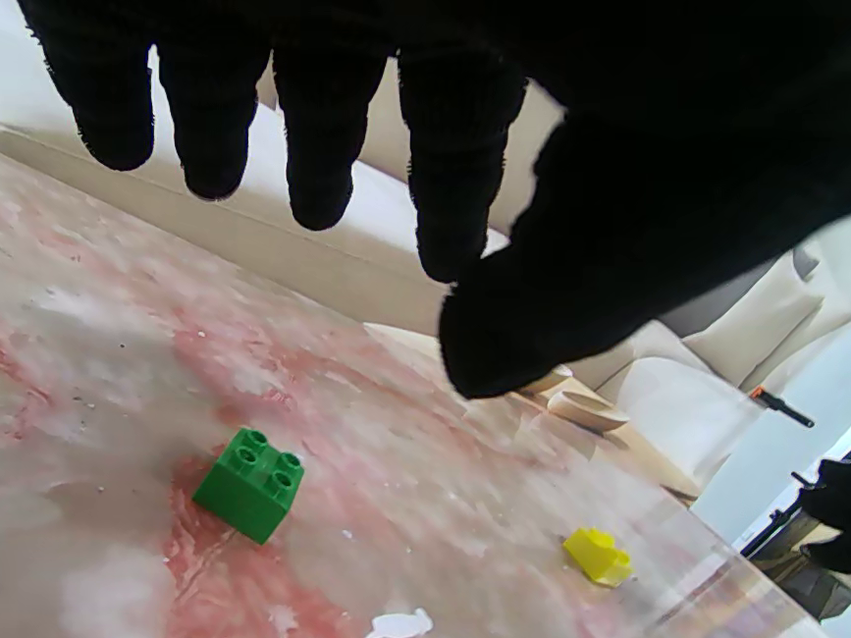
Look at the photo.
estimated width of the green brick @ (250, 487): 31 mm
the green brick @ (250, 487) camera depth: 190 mm
